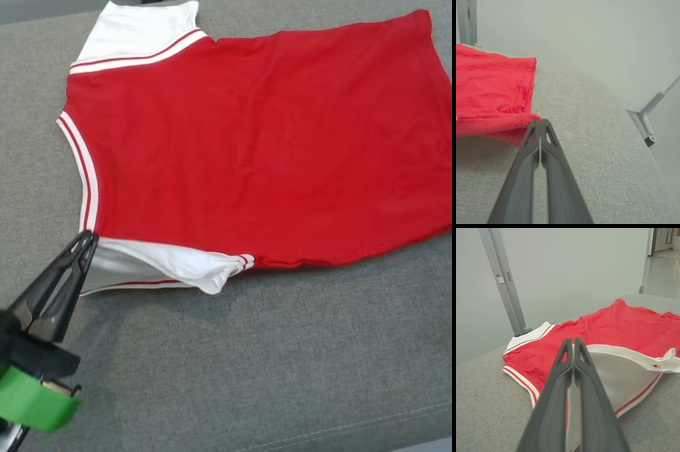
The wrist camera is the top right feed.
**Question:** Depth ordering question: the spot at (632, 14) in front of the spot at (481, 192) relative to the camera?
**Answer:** no

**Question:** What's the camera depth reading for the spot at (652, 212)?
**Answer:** Maybe 0.210 m.

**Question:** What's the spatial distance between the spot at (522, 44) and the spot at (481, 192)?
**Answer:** Around 0.632 m.

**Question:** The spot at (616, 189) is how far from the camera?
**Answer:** Approximately 0.209 m.

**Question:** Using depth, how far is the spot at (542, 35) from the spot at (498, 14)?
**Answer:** My estimate is 0.191 m.

